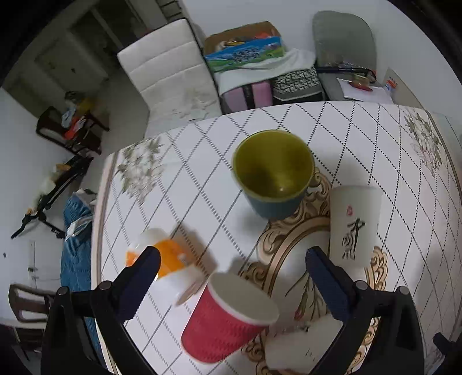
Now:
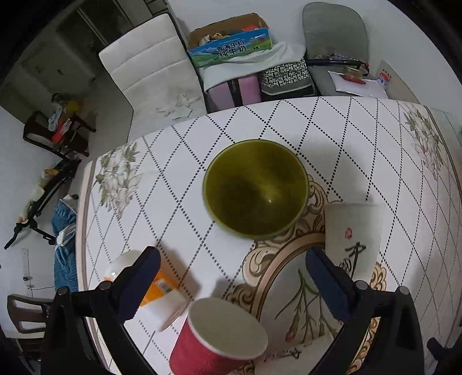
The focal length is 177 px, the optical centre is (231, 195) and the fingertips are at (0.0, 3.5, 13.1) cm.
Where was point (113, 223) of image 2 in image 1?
[135, 208]
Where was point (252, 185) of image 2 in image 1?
[269, 169]
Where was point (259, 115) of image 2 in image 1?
[273, 116]
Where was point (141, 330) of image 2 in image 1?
[153, 312]
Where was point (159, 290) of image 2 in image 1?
[180, 262]
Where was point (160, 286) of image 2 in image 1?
[181, 259]
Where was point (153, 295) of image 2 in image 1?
[174, 265]
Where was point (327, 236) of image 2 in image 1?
[332, 219]
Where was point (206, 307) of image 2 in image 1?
[223, 280]
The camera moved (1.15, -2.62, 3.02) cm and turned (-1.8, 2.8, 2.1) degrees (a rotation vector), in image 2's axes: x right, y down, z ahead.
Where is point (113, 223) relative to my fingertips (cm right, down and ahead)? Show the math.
In image 1: (135, 208)
Lens distortion: too large to triangulate
Depth by eye ≈ 25.3 cm
Right of the camera ≈ -20.3 cm
Down from the camera ≈ 4.8 cm
From the fingertips = (right, down, depth) − fingertips = (-20.3, 4.8, 25.3) − (0.0, 3.5, 13.1) = (-20.3, 1.3, 12.2) cm
If I closed now, would that point be between the fingertips? no
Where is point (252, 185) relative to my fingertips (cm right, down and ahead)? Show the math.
In image 1: (269, 169)
Lens distortion: small
With the camera's turn undone = (269, 169) rotated by (1.8, -2.8, -2.1) degrees = (259, 162)
Parallax in y = 162 − 185 = -23 px
Pixels from centre = 162 − 195 = -33 px
Depth = (focal length × move down − pixels from centre × move ahead) / parallax = (177 × (-2.62) − (-33) × 3.02) / (-23) = (-463.74 − (-99.66)) / (-23) = -364.08 / (-23) = 15.8 cm
Right of the camera = (x − centre x) × depth / focal length = (252 − 231) × 15.8 / 177 = 1.9 cm
Down from the camera = (y − centre y) × depth / focal length = (185 − 195) × 15.8 / 177 = -0.9 cm
From the fingertips = (right, down, depth) − fingertips = (1.9, -0.9, 15.8) − (0.0, 3.5, 13.1) = (1.9, -4.4, 2.7) cm
If I closed now, would that point be between the fingertips? no
